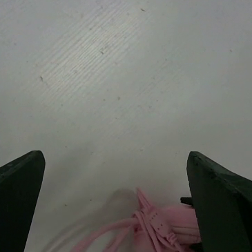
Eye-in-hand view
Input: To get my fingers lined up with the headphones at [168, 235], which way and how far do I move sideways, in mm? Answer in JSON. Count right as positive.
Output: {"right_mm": 42}
